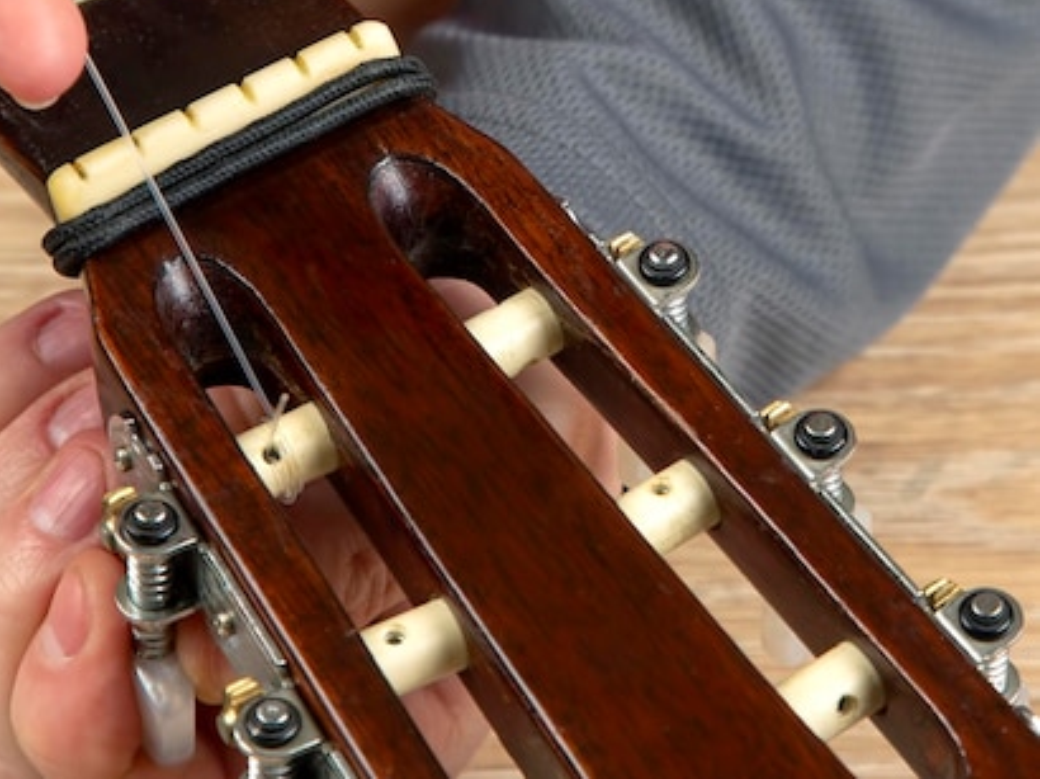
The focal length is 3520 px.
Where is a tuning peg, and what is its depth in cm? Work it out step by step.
Location: (156, 612)
Edges: (143, 493), (173, 762)
Apparent size = sqrt((173 - 143)**2 + (762 - 493)**2) = 271 px
True size ~ 3.4 cm
Depth = focal length * true size / apparent size = 3520 * 3.4 / 271 = 44.2 cm
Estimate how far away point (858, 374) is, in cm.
58.0
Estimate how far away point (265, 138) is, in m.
0.468
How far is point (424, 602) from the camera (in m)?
0.428
